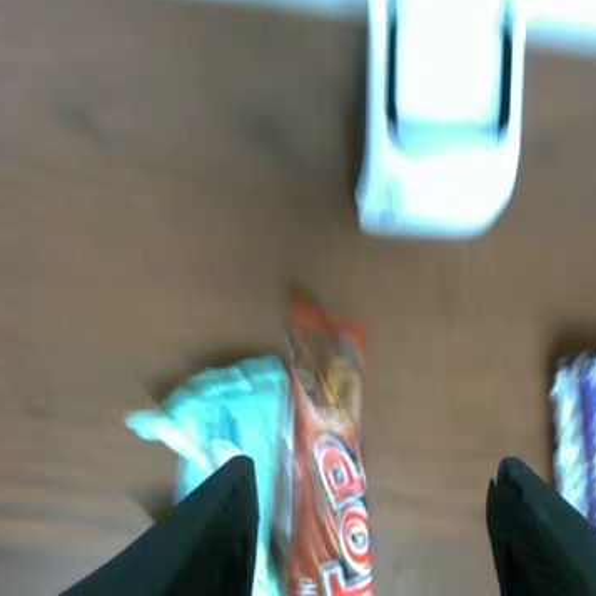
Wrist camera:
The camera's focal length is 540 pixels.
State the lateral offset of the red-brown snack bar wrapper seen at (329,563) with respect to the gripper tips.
Left: 0.7 in.
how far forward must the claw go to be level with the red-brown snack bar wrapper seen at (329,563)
4.2 in.
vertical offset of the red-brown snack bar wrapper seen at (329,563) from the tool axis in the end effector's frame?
Down: 6.2 in.
